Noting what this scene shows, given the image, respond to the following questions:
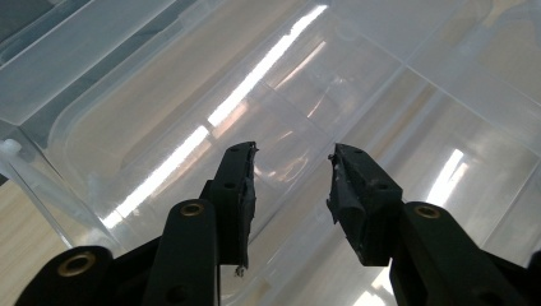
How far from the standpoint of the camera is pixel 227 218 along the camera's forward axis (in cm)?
7.8

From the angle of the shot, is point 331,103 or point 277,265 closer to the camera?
point 277,265

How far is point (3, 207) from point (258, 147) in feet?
0.806

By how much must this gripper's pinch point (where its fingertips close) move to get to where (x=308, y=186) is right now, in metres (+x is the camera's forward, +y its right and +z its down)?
(0.148, 0.026, 0.024)

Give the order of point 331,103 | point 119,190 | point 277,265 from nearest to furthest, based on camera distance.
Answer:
1. point 277,265
2. point 119,190
3. point 331,103

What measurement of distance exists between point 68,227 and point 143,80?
158 mm

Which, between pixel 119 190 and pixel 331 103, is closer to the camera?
pixel 119 190

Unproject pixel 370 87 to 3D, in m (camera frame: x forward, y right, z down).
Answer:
(0.296, 0.107, -0.071)

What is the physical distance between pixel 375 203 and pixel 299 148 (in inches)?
7.78

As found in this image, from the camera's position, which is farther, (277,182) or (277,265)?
(277,182)

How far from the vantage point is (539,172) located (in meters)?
0.265

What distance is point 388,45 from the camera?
31.2cm

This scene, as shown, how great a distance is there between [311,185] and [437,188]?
4.68 inches

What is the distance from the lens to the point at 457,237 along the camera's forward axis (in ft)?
0.202

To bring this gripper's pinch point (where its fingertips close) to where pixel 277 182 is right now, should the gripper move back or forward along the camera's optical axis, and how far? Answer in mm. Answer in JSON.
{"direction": "forward", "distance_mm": 149}

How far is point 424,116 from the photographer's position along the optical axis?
0.936 feet

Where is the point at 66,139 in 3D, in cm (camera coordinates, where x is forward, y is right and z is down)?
(27.2, -20.2, -1.4)

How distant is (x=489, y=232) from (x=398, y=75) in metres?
0.175

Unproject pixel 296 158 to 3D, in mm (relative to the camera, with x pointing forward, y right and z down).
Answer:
(270, 25, 5)

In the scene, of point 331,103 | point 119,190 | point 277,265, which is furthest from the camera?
point 331,103

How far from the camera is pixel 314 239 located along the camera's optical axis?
0.247 m

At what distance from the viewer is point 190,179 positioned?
26.3 centimetres

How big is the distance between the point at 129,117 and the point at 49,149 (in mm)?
81

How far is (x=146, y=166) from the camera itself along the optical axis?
0.267 meters

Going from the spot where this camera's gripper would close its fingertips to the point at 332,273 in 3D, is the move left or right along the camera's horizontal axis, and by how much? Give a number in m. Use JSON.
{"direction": "right", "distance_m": 0.044}

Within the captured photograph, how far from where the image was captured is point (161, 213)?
0.836 feet

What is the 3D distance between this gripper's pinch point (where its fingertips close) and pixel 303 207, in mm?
150
